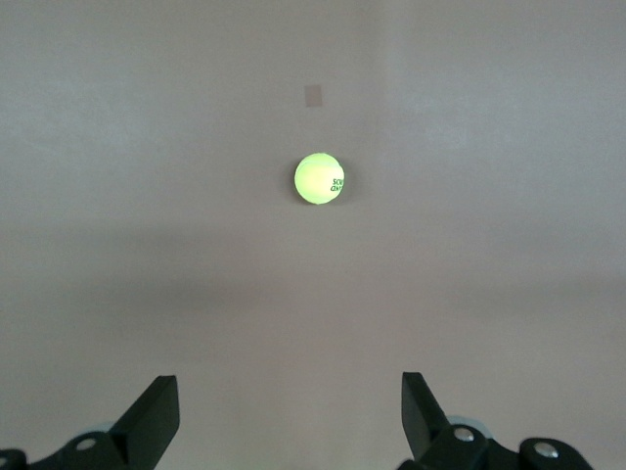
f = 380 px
I'd like the distance from the camera to the spot at (x=245, y=140). Answer: 21.6 inches
The spot at (x=457, y=432) vs the ball at (x=319, y=179): is the first one nearer the camera? Answer: yes
What is the distance between the camera and the spot at (x=203, y=385)? Answer: 24.3 inches
Give me the range from the camera to the spot at (x=46, y=173). Answer: 21.7 inches
Find the depth of the spot at (x=251, y=232). Answer: 22.6 inches
Let me know the depth of the spot at (x=418, y=81). Answer: 21.1 inches
Does the spot at (x=566, y=50) lie beyond 10 inches of the camera? Answer: yes
How far apart, point to point, are the spot at (x=245, y=140) and the ball at (x=319, y=179)? Answer: 5.2 inches
